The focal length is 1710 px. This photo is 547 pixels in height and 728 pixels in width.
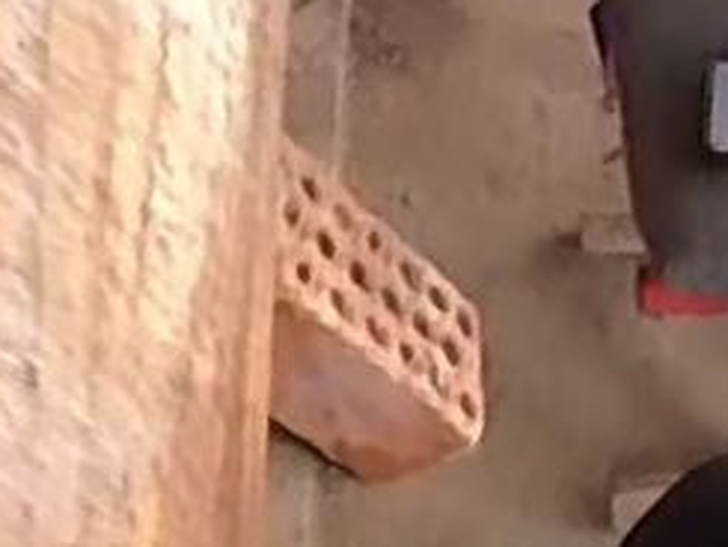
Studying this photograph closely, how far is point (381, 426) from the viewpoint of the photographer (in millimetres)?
1018

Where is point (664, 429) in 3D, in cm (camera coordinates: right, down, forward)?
(19.6, 10.2, 110.0)

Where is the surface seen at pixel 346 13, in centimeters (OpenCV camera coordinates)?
(-1.2, -18.9, 127.2)

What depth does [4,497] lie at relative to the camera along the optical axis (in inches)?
16.85

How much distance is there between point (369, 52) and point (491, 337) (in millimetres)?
253

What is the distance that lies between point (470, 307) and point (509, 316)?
4.6cm

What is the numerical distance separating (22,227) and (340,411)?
0.551 metres

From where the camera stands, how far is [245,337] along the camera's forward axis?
58.8 centimetres

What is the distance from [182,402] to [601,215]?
68.5 centimetres

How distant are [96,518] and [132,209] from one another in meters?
0.107

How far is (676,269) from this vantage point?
0.846 metres

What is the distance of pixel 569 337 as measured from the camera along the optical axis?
3.724 feet

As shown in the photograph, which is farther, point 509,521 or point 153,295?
point 509,521

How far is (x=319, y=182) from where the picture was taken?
97.5 centimetres

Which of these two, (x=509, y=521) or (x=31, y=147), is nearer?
(x=31, y=147)

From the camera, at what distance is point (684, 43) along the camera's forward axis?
0.928 m

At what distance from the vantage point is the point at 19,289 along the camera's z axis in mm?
459

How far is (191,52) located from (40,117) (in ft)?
0.364

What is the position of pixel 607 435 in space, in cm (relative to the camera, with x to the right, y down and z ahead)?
(15.7, 10.4, 109.1)

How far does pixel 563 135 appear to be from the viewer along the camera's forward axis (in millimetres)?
1233
